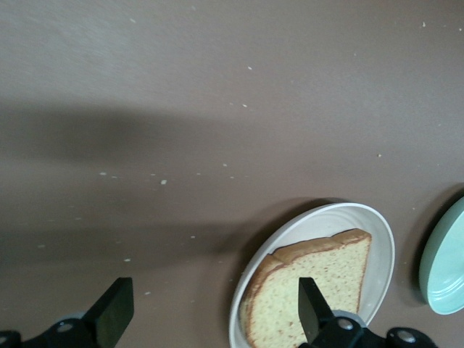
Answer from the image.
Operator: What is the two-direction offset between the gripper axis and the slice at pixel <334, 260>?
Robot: The sideways and vertical offset from the gripper's axis to the slice at pixel <334, 260> is 4.3 inches right and 1.2 inches down.
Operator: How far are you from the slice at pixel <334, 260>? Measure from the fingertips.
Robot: The slice at pixel <334, 260> lies roughly 6.2 inches from the fingertips.
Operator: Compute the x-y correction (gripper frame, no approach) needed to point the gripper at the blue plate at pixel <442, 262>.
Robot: In the tool frame, pointing the fingers straight at the blue plate at pixel <442, 262> calls for a shift of 12.3 inches right and 3.3 inches down.
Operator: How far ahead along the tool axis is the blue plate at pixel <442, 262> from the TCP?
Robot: The along-axis distance from the fingertips to the blue plate at pixel <442, 262> works out to 9.2 inches.
